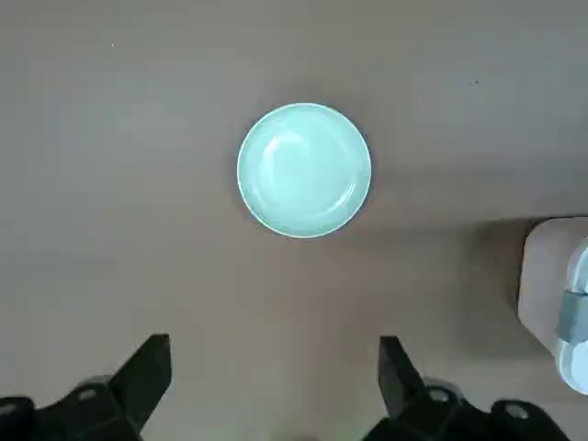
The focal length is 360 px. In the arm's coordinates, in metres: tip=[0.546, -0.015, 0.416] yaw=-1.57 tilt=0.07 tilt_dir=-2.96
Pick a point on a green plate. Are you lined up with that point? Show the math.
Green plate: at (303, 164)
Spot straight below the gripper: (291, 206)
Error right in the image ≈ 0.020 m
Error up in the image ≈ 0.064 m
Image right, in the arm's axes = (cos(yaw), sin(yaw)) = (cos(-1.57), sin(-1.57)) = (0.001, -1.000)
Image up, in the arm's axes = (-sin(yaw), cos(yaw)) = (1.000, 0.001)
Move = error right * image right + error up * image up = 0.020 * (0.001, -1.000) + 0.064 * (1.000, 0.001) = (0.064, -0.020) m
Target = tip + move = (0.546, -0.015) + (0.064, -0.020) = (0.610, -0.035) m
Length of the move = sqrt(0.064^2 + (-0.020)^2) = 0.067 m
Lined up (within 0.02 m)? 0.067 >= 0.02, so no
